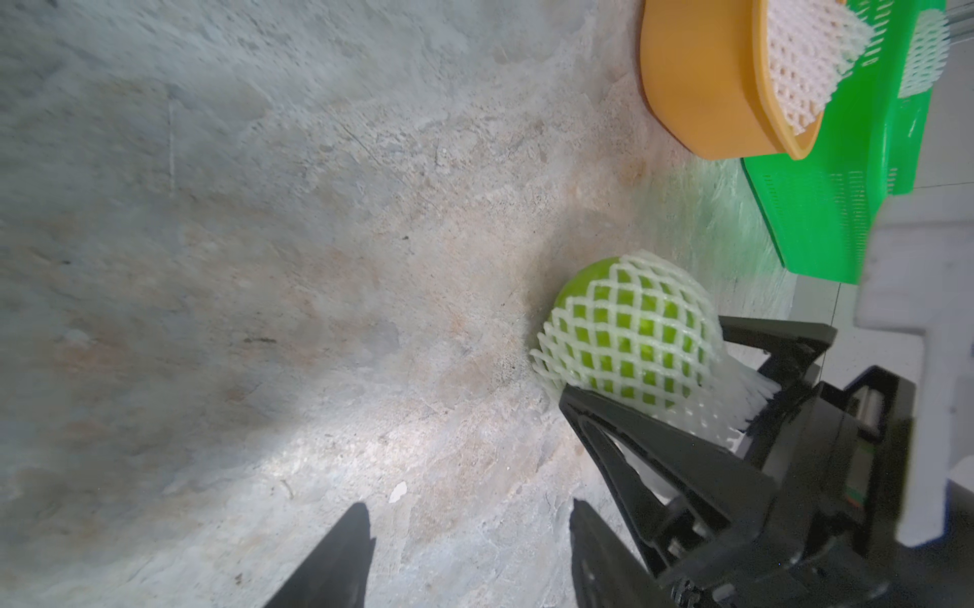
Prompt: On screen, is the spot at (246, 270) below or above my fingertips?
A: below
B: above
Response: B

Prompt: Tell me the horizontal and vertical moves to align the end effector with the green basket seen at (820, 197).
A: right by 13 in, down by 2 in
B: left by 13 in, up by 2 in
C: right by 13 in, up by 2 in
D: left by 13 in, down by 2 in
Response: C

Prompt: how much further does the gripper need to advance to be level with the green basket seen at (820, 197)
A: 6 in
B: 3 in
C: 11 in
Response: C

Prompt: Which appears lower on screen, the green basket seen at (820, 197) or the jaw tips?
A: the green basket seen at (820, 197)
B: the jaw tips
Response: B

